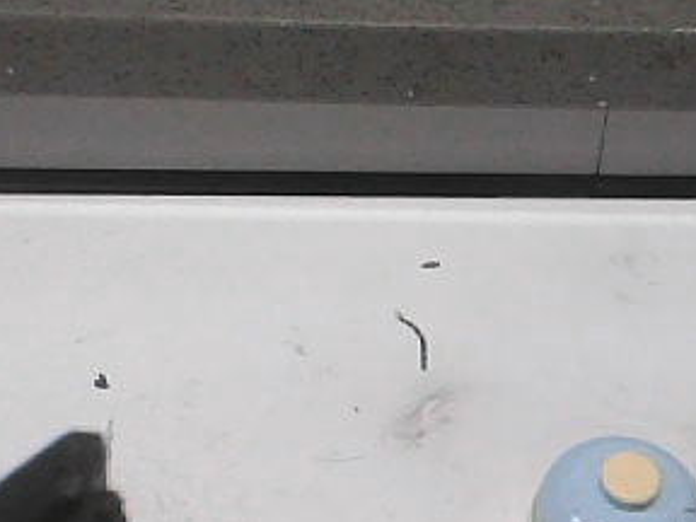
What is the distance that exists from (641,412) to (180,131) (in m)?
0.239

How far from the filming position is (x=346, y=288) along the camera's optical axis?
51.2 centimetres

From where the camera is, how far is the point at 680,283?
508 millimetres

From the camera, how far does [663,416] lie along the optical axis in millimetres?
458

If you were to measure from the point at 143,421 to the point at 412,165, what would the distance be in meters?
0.175

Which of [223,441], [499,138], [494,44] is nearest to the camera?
[223,441]

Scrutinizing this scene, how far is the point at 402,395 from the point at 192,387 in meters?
0.083

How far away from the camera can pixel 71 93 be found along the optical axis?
519 millimetres

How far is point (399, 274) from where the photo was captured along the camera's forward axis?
0.518 m

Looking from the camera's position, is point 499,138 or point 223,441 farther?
point 499,138

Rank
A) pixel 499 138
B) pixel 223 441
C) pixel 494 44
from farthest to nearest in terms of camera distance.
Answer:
pixel 499 138, pixel 494 44, pixel 223 441

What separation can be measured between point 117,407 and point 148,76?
141 millimetres

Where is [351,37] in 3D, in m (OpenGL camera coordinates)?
(0.002, 0.092, -0.491)

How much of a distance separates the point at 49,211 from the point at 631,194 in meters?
0.273

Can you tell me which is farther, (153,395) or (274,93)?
(274,93)

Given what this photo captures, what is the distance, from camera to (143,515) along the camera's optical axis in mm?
432

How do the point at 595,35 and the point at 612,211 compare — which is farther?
the point at 612,211

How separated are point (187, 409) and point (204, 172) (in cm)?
14.0

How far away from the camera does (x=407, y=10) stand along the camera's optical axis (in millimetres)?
493

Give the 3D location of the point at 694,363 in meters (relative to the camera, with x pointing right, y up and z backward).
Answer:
(0.142, -0.042, -0.476)

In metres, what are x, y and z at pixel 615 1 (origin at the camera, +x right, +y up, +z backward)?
(0.113, 0.111, -0.496)

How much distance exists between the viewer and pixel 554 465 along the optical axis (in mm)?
410

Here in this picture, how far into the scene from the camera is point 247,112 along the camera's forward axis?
1.743ft
